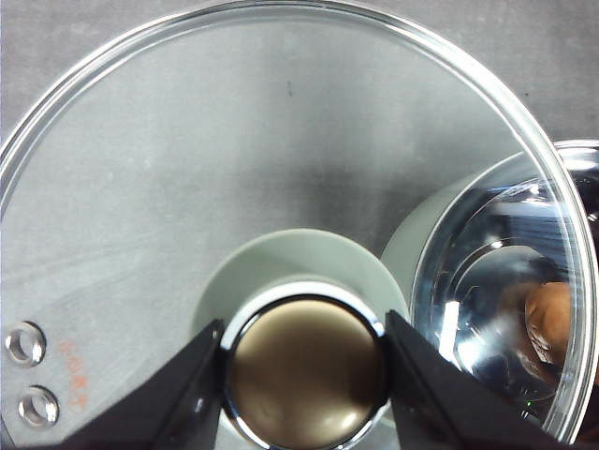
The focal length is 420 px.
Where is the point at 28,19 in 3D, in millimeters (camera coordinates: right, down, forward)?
(-290, -210, 434)

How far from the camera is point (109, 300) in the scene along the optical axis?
0.39m

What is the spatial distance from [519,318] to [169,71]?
0.39 m

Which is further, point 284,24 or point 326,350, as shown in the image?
point 284,24

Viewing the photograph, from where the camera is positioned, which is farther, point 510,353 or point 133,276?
point 133,276

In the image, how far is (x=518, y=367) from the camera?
0.34m

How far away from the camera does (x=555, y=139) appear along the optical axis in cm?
42.1

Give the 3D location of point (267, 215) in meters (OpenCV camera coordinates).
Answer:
(-0.043, -0.009, 0.407)

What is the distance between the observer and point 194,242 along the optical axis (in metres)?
0.40

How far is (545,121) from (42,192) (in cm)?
49.2

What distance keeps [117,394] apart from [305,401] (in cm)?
33.9

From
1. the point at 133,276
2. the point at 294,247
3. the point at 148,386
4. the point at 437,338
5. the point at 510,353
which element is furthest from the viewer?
the point at 133,276

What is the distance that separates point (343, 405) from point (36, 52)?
48.3 cm

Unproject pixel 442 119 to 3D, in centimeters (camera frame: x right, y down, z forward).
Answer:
(13.0, -10.4, 42.3)

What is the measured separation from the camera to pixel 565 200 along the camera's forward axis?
0.17 m

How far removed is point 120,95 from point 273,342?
399 millimetres

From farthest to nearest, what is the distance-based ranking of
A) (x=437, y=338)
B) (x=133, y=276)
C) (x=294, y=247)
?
1. (x=133, y=276)
2. (x=437, y=338)
3. (x=294, y=247)

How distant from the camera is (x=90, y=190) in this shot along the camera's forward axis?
0.41 m

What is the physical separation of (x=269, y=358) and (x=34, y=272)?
0.38 metres

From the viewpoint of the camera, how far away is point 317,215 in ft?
1.34

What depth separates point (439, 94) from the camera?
1.402 feet

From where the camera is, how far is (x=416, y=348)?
0.10 m

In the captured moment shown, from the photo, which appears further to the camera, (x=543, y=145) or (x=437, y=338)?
(x=437, y=338)
